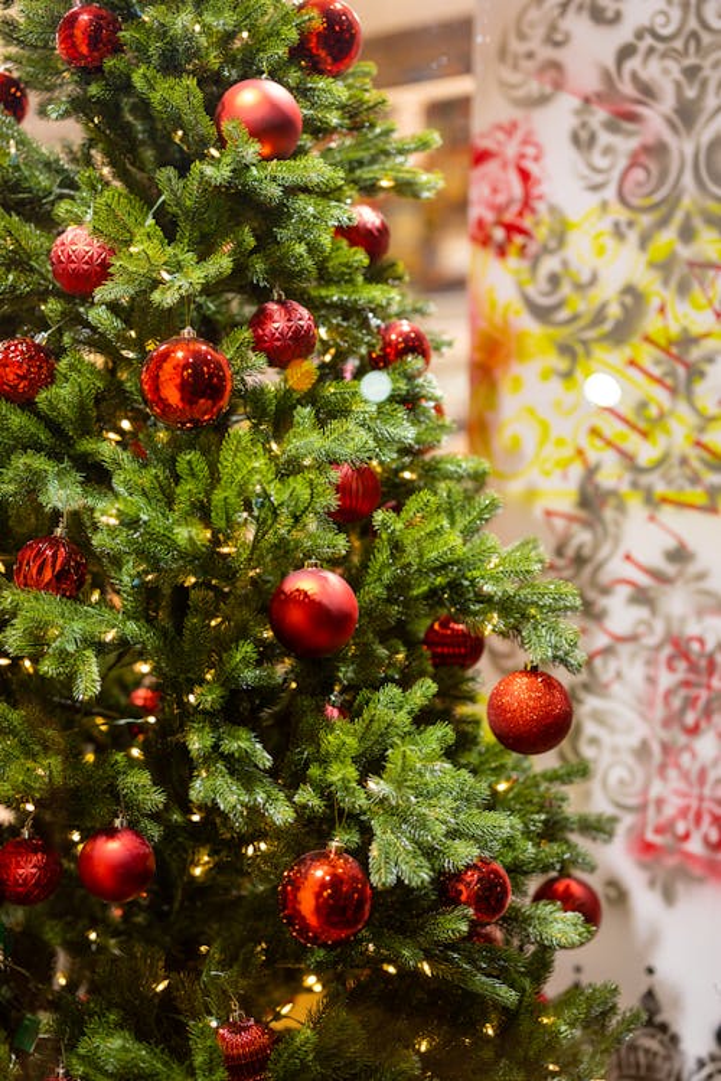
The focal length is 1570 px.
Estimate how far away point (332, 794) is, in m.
1.406
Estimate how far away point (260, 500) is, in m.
1.393
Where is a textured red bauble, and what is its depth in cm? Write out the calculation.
Position in the image: (325, 897)
Edges: (313, 944), (338, 846)
Size in pixels = √((338 - 313)² + (944 - 846)²) = 101 px
Actual size ≈ 8.7 cm
Distance from the camera = focal length · actual size / size in pixels = 1570 · 8.7 / 101 = 135.2 cm
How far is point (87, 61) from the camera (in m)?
1.524
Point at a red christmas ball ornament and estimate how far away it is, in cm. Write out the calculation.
Position in the image: (186, 382)
Edges: (178, 336), (196, 427)
Size in pixels = √((196 - 178)² + (427 - 336)²) = 93 px
Actual size ≈ 8.2 cm
Distance from the camera = focal length · actual size / size in pixels = 1570 · 8.2 / 93 = 138.4 cm
